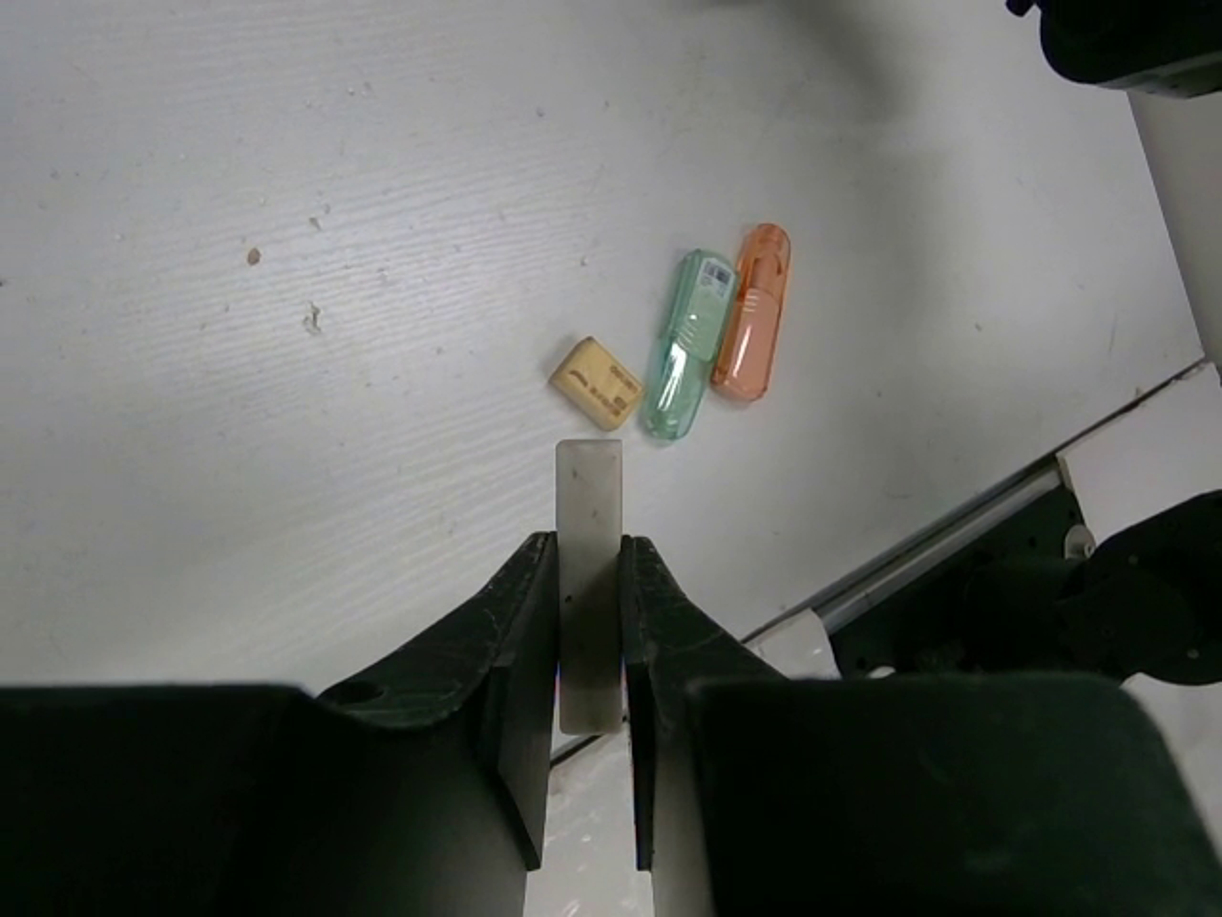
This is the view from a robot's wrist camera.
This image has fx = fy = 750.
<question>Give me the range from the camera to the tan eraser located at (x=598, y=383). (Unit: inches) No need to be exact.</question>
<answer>12 inches.</answer>
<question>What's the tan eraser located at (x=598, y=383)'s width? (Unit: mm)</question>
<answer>24 millimetres.</answer>
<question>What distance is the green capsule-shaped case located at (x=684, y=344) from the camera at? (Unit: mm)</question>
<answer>315 millimetres.</answer>
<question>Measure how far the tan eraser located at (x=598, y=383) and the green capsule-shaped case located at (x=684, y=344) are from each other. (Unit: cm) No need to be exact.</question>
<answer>4 centimetres.</answer>
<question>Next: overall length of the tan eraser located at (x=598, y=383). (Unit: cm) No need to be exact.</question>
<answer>4 centimetres.</answer>
